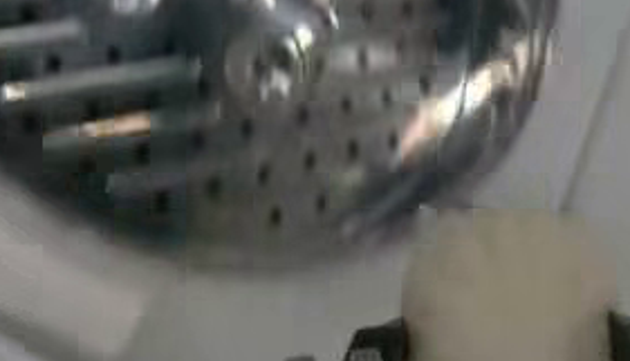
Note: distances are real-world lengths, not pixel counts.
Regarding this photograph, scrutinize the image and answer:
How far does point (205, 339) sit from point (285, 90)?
19.9cm

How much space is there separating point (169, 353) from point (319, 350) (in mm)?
99

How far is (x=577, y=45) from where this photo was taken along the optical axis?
0.640 meters

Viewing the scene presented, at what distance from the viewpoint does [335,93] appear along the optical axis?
15.28 inches

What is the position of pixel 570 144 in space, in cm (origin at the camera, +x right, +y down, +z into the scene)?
(22.6, -3.2, 62.7)

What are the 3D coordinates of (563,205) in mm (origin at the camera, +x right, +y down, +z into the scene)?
(216, 22, 617)

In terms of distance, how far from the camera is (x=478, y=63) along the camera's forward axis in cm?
38.6

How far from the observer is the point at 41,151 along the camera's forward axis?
346 millimetres

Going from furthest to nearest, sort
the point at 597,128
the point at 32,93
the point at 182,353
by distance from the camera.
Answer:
the point at 597,128, the point at 182,353, the point at 32,93

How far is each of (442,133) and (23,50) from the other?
0.641 ft

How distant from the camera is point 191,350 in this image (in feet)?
1.648

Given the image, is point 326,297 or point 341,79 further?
point 326,297

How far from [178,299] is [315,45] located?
0.203 m

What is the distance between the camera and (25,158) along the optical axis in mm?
337

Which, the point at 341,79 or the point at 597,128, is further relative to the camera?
the point at 597,128

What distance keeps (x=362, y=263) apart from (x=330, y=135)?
18.2cm

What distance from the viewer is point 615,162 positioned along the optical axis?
0.614 meters

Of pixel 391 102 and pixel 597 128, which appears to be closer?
pixel 391 102

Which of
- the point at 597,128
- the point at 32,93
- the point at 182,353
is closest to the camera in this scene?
the point at 32,93

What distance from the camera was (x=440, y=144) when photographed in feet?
1.250

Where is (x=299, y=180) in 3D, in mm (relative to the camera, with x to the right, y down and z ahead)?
(-6, 0, 379)

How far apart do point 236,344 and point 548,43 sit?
288 millimetres

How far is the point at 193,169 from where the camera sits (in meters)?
0.367
